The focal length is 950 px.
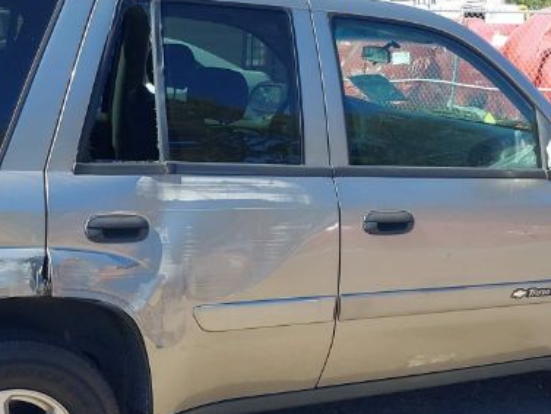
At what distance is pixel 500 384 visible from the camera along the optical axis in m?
5.20

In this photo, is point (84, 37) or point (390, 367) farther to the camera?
point (390, 367)

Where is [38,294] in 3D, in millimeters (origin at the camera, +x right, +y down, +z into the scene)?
(-741, 274, 2918)

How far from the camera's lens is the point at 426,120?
13.1 feet

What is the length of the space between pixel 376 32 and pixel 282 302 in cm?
117

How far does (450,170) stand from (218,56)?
1058 millimetres

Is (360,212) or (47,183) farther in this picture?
(360,212)

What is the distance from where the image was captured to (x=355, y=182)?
3579 millimetres

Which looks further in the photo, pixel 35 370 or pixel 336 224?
pixel 336 224

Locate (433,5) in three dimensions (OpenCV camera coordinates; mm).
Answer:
(4226, -5449, 26556)

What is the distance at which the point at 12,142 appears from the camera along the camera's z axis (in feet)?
9.64

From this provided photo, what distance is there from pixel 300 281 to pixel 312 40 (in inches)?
35.8

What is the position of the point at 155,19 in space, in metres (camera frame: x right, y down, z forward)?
(-0.42, -0.65, 3.30)

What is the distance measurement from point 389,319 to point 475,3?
26726 mm

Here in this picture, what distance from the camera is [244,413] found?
354cm

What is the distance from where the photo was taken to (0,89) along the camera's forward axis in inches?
117

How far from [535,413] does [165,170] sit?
2574 millimetres

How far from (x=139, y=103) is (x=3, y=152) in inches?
20.7

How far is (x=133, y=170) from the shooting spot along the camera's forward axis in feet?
10.3

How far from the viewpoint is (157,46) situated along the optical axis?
10.8 ft

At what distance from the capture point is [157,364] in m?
3.20
